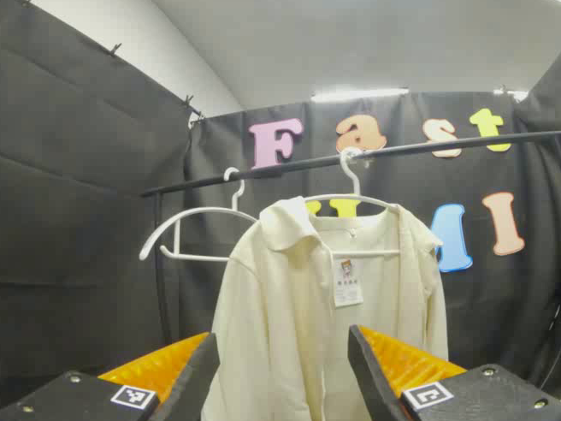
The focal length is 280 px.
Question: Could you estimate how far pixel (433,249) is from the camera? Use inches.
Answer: 19 in.

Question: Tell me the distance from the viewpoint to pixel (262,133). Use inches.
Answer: 55 in.

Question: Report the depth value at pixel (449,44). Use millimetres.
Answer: 1848 mm.

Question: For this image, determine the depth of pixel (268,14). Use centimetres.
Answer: 204 cm.

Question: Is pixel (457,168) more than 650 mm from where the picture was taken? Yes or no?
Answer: Yes.

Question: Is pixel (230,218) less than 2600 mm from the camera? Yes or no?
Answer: Yes.

